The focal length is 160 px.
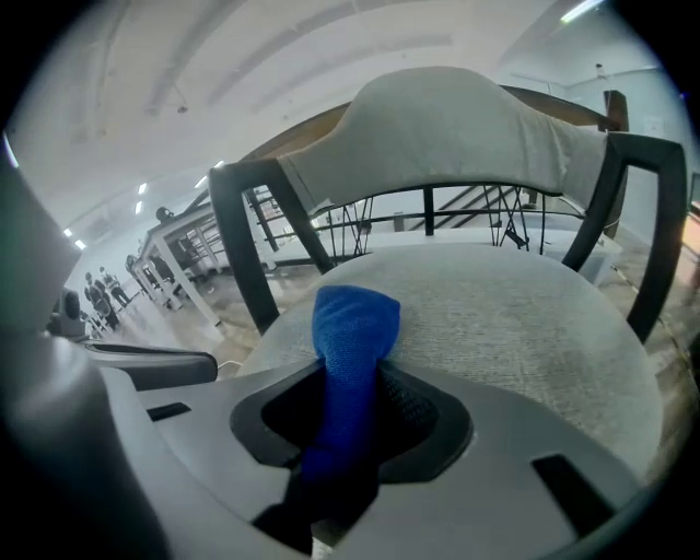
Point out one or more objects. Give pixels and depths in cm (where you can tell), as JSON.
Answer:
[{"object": "blue cloth", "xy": [352, 338], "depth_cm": 10.1}, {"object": "grey backrest", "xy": [439, 125]}]

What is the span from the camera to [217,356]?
72.4 cm

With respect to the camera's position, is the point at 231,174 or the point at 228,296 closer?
the point at 231,174

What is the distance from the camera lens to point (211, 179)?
127mm

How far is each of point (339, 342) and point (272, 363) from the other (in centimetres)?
8.3

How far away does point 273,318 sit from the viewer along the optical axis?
20.7cm

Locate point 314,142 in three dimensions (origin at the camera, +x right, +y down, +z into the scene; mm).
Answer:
(-63, -236, 234)

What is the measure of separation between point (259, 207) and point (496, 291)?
163.9cm

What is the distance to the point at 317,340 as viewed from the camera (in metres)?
0.11

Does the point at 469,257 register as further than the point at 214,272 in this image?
No

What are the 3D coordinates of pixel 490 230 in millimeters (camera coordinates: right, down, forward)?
(940, -336, 900)

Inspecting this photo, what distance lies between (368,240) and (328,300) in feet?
3.75

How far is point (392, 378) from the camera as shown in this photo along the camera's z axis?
3.08 inches

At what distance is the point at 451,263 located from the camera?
0.20 meters

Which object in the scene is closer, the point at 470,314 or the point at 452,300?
the point at 470,314

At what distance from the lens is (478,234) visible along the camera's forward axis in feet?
2.96

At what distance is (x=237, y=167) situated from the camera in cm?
14.7

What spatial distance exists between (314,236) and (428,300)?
0.689 feet
